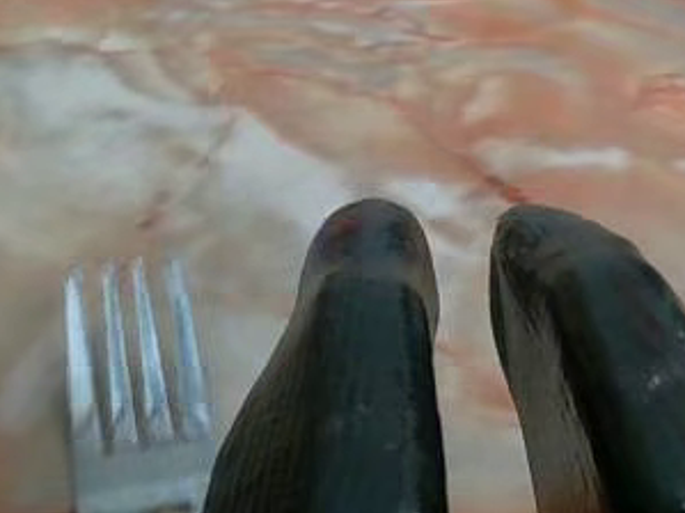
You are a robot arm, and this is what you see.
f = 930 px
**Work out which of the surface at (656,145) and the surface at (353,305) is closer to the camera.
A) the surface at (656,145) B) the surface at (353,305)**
B

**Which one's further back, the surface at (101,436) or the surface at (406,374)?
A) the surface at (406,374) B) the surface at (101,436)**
B

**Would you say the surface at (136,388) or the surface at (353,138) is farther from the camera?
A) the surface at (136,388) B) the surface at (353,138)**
B

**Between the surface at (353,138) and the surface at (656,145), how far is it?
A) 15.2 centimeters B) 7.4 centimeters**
B

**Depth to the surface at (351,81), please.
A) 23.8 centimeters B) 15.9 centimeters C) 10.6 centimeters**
A

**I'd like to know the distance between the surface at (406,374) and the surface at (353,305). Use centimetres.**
1.0 centimeters

